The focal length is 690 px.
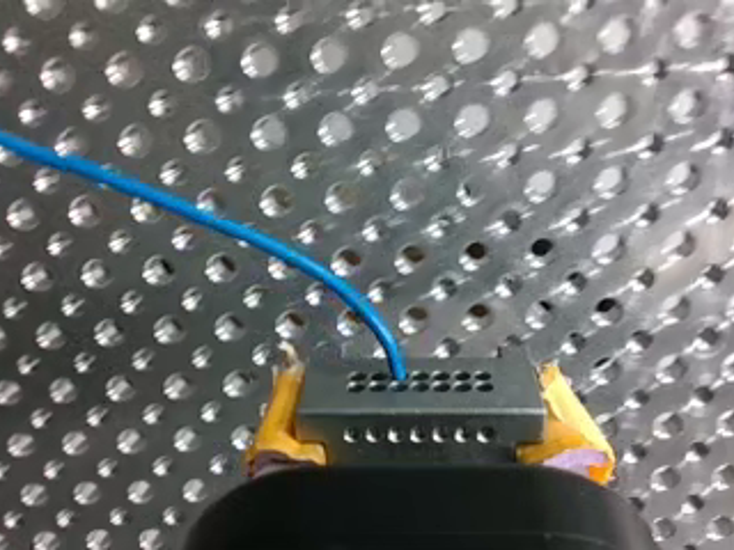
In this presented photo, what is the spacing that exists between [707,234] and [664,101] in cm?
4.2

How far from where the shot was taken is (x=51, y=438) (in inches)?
9.73

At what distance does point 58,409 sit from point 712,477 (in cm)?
22.3

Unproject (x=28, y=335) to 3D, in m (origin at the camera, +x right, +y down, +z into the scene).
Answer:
(-0.112, 0.020, 0.236)

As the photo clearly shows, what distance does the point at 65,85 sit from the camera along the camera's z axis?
0.211 meters

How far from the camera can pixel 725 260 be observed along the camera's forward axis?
0.666 ft

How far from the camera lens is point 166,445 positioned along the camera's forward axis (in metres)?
0.243

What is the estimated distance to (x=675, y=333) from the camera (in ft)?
0.692

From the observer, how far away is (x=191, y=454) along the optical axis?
0.243 meters

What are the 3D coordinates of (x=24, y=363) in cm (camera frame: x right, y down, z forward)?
(-11.6, 3.0, 24.2)

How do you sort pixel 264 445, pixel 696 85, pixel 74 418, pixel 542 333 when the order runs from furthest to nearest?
pixel 74 418 → pixel 542 333 → pixel 696 85 → pixel 264 445

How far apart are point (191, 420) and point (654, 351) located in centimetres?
15.5

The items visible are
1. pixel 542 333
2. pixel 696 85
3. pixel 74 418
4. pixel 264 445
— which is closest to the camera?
pixel 264 445

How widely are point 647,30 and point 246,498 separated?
0.546 feet

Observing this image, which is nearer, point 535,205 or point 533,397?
point 533,397

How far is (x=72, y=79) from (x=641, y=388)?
0.198m

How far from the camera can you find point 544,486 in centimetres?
8.4

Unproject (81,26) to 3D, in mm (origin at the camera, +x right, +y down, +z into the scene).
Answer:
(-81, -71, 205)

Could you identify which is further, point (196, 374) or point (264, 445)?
point (196, 374)

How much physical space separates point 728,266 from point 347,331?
0.390 ft

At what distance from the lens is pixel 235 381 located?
0.235 meters

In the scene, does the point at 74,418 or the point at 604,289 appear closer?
the point at 604,289

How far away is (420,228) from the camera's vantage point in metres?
0.211
